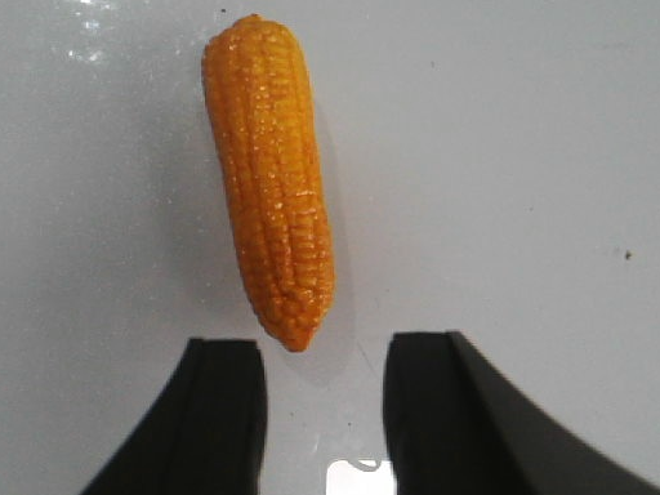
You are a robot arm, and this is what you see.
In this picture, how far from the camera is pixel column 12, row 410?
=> 0.263 m
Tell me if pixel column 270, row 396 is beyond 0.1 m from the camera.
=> yes
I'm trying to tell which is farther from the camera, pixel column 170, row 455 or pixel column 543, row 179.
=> pixel column 543, row 179
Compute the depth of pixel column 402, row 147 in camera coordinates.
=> 0.291 m
